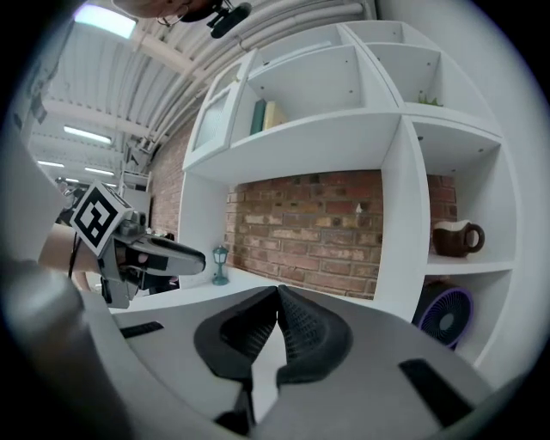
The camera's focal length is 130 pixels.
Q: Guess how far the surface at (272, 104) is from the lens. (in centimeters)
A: 39.9 cm
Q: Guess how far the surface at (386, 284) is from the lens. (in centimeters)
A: 25.6 cm
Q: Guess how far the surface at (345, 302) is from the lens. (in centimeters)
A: 7.2 cm
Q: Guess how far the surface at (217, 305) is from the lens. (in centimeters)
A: 6.8 cm
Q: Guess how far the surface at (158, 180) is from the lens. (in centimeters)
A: 187.1 cm
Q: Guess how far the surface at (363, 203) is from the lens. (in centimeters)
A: 44.8 cm
